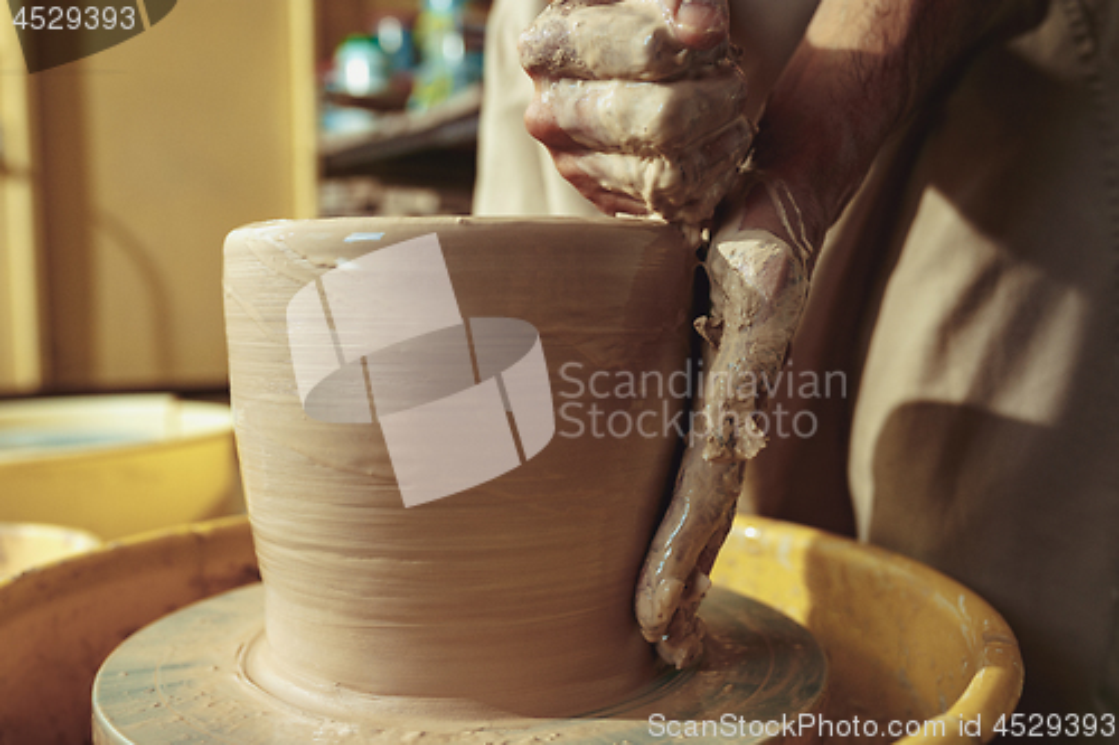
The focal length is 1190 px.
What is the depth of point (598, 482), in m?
0.446
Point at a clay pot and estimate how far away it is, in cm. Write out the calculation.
Position in the image: (442, 432)
Endpoints: (455, 701), (459, 222)
Size in pixels = sqrt((459 - 455)^2 + (701 - 222)^2) = 479 px
True size: about 17.6 cm
Distance = focal length * true size / size in pixels = 1190 * 17.6 / 479 = 43.7 cm
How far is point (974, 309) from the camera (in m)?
0.622
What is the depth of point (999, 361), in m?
0.612
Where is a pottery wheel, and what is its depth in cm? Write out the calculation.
Position in the image: (236, 705)
Endpoints: (95, 692), (820, 685)
Size in pixels = sqrt((820 - 95)^2 + (692 - 685)^2) = 725 px
True size: about 28.3 cm
Distance = focal length * true size / size in pixels = 1190 * 28.3 / 725 = 46.5 cm
